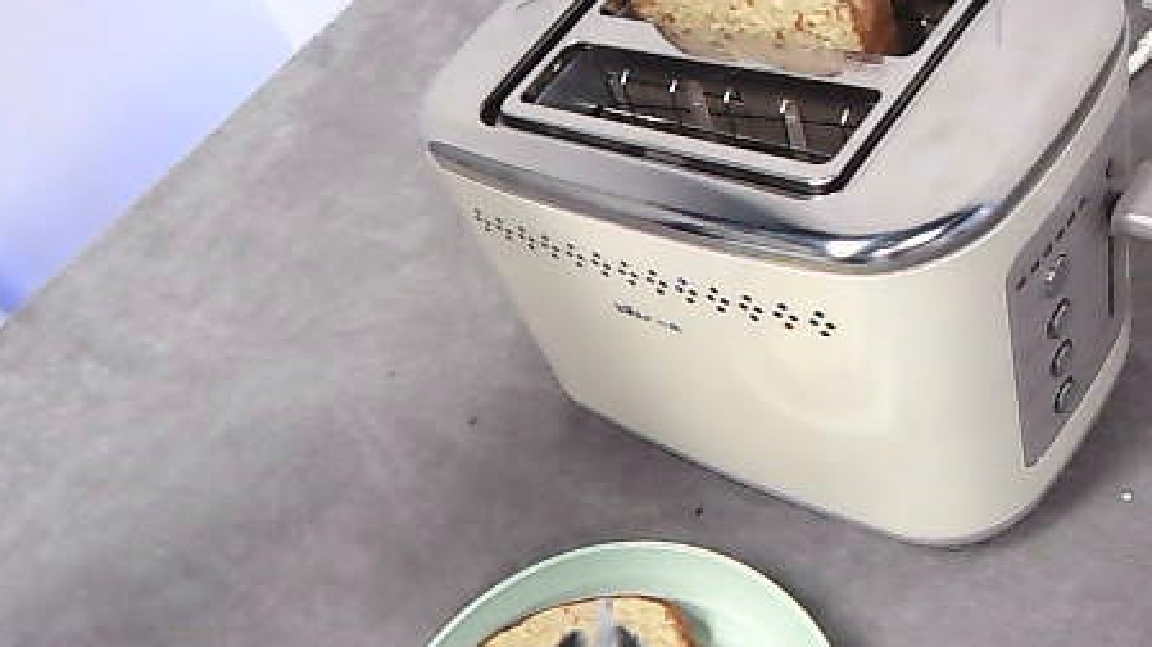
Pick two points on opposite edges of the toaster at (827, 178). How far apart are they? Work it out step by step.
Real span ≈ 28.5 cm
Endpoints: (500, 5), (1126, 337)
Span in pixels = sqrt((1126 - 500)^2 + (337 - 5)^2) = 709 px
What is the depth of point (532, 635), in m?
0.49
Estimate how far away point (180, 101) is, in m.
1.54
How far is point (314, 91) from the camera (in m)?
0.89
